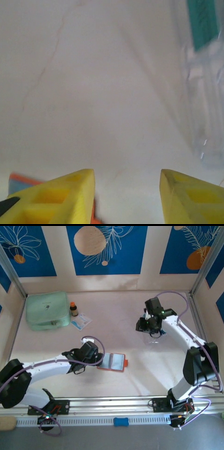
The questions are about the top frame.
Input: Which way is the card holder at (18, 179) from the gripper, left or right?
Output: Left
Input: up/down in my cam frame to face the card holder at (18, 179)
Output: Down
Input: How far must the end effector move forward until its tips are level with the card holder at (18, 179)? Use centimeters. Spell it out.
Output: Thirteen centimetres
